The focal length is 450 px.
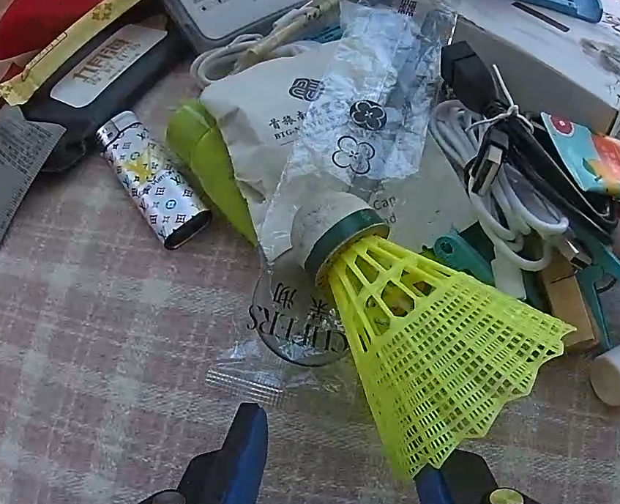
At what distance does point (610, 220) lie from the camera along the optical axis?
0.134 meters

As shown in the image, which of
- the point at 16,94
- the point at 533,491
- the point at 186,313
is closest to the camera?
the point at 533,491

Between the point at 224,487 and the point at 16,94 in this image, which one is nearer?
the point at 224,487

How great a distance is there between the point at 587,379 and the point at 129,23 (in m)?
0.301

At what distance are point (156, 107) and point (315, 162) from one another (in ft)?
0.375

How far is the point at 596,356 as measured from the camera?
14.4 cm

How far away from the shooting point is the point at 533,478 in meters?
0.126

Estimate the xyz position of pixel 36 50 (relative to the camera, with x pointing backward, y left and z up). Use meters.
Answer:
(-0.237, 0.181, 0.138)

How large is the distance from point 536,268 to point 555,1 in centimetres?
15.4

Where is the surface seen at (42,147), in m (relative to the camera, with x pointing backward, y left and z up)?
(-0.182, 0.126, 0.052)

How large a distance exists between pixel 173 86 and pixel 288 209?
0.124m

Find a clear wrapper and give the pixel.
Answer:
(368, 123)

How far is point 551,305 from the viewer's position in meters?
0.134

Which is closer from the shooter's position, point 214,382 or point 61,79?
point 214,382

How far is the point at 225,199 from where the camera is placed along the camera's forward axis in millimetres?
164

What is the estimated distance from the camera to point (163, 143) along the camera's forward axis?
20.0 centimetres

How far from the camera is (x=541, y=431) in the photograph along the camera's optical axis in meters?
0.134

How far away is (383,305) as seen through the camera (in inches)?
3.93

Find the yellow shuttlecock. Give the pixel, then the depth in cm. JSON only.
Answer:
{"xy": [434, 342], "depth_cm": 8.9}

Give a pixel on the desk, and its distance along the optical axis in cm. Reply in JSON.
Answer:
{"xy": [53, 356], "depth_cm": 15.5}
